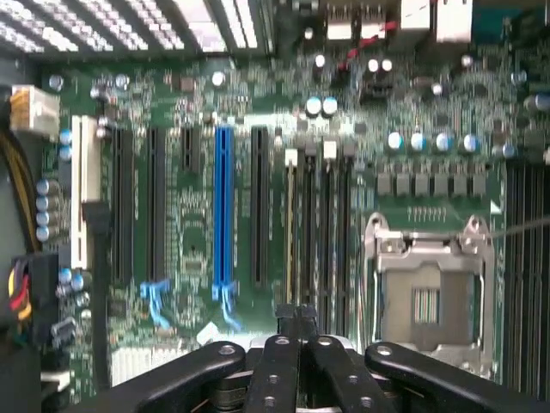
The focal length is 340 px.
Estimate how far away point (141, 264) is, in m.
0.204
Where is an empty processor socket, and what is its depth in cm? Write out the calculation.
Position in the image: (426, 292)
Opposite edges: (375, 292), (493, 294)
Apparent size = sqrt((493 - 375)^2 + (294 - 292)^2) = 118 px
Real size ≈ 6.7 cm
Depth = focal length * real size / apparent size = 340 * 6.7 / 118 = 19.3 cm
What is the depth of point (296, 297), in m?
0.195
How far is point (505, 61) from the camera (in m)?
0.190
